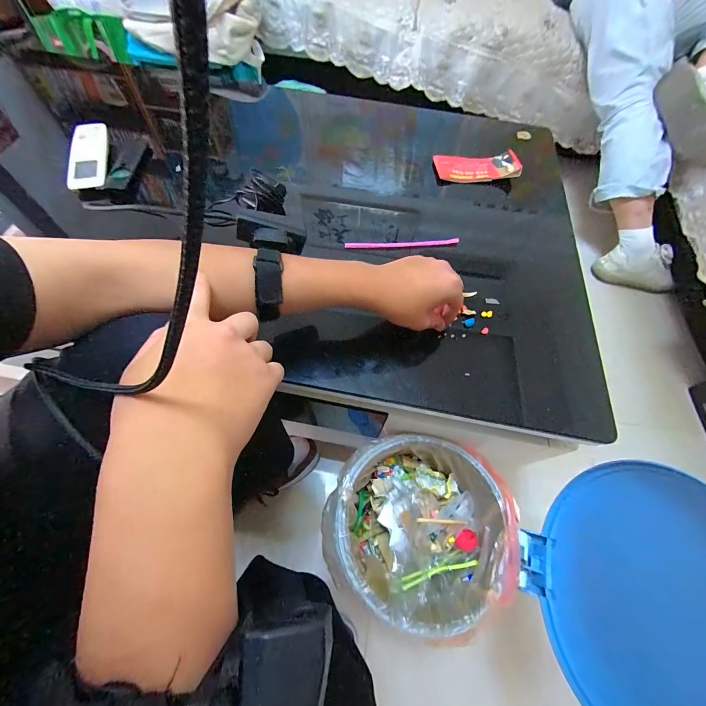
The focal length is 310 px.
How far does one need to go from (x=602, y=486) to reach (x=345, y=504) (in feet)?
0.98

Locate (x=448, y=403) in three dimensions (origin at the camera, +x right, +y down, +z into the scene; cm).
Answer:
(11.4, 6.1, 37.0)

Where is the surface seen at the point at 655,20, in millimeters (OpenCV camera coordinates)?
(819, -898, 845)

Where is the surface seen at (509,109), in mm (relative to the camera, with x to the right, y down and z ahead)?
(561, -875, 1123)

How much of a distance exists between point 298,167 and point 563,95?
1976 mm

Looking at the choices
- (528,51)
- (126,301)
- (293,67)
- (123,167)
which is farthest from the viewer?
(293,67)

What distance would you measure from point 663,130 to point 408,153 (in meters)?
1.69

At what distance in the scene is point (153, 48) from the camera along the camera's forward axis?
35.47 inches

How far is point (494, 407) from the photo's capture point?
1.214 ft

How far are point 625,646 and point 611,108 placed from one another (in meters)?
1.31

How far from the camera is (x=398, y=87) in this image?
3.549ft

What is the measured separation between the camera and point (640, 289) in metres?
0.94

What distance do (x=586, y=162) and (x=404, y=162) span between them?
55.15 inches

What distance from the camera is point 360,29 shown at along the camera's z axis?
3.243ft

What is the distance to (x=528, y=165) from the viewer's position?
1986mm

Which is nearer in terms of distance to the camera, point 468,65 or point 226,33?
point 226,33

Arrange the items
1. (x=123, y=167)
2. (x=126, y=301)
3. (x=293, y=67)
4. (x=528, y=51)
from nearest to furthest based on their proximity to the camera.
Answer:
1. (x=126, y=301)
2. (x=123, y=167)
3. (x=528, y=51)
4. (x=293, y=67)

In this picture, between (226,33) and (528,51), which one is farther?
(528,51)

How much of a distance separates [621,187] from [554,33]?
55.7 cm

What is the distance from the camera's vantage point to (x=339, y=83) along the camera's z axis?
1133mm

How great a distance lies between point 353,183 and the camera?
256.2 cm

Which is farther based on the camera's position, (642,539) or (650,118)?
(650,118)

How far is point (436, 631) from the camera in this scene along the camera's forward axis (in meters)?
0.34
